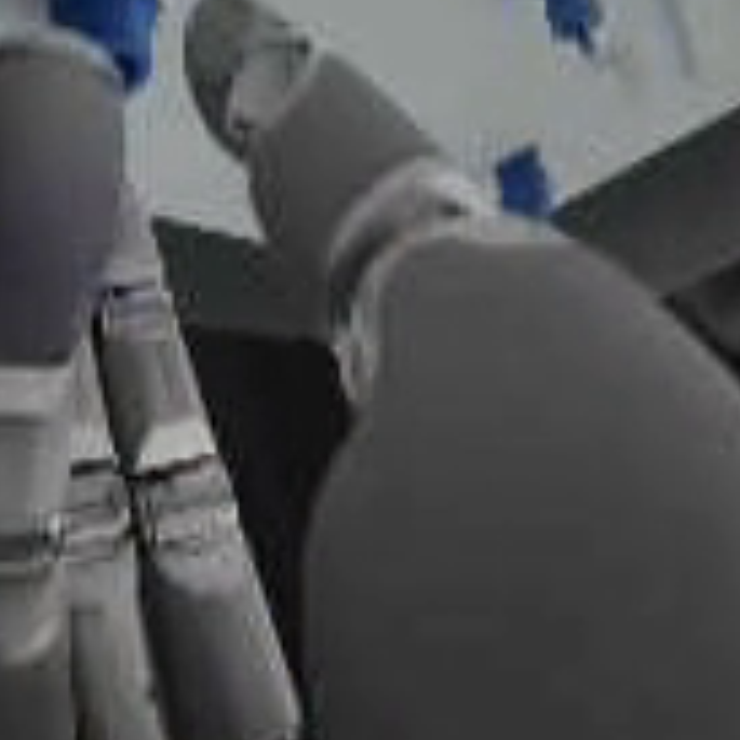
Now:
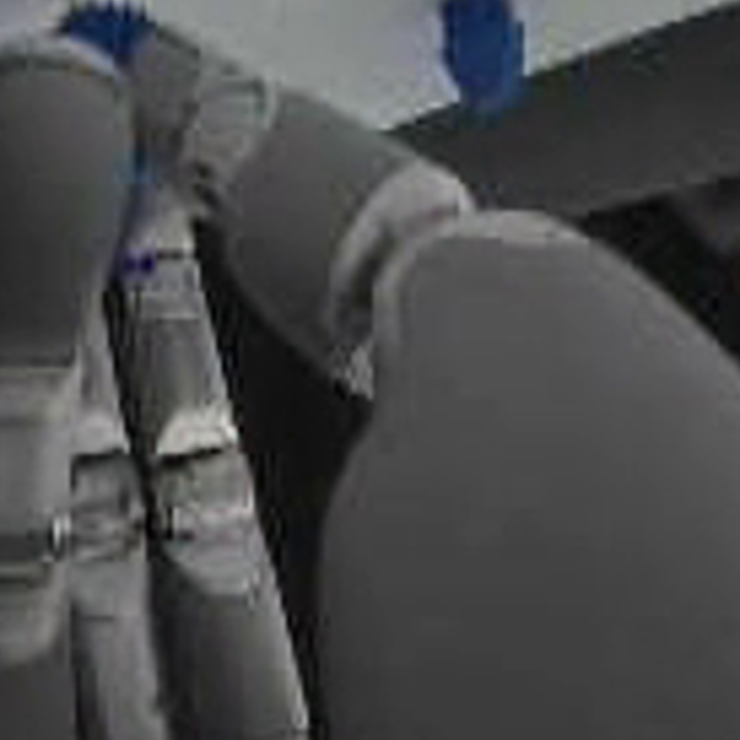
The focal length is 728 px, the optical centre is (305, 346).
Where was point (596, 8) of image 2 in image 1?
[598, 155]
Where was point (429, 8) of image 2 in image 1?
[489, 173]
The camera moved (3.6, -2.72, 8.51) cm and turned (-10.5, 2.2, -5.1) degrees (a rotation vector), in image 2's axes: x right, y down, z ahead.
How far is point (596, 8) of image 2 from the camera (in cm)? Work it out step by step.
Match in image 1: (598, 155)
Lens distortion: too large to triangulate
Depth ≈ 19.0 cm
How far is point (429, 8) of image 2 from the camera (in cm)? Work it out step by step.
Match in image 1: (489, 173)
Lens distortion: too large to triangulate
Depth ≈ 17.9 cm
